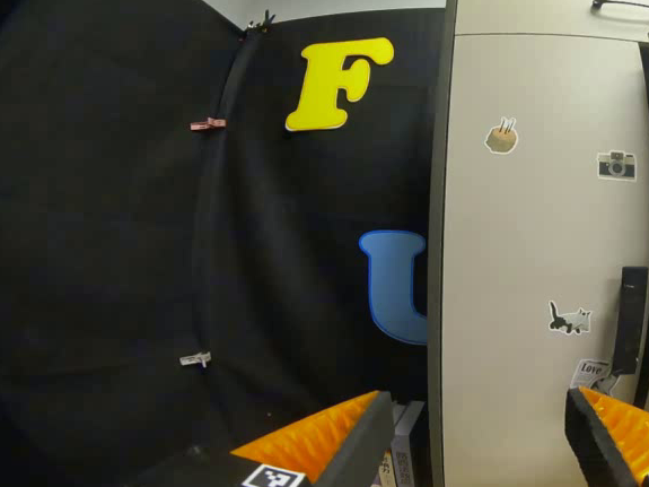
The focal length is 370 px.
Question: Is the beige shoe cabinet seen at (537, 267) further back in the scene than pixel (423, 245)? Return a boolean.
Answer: false

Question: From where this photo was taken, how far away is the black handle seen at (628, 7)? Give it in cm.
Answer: 27.3

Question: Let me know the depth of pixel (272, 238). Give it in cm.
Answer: 93.0

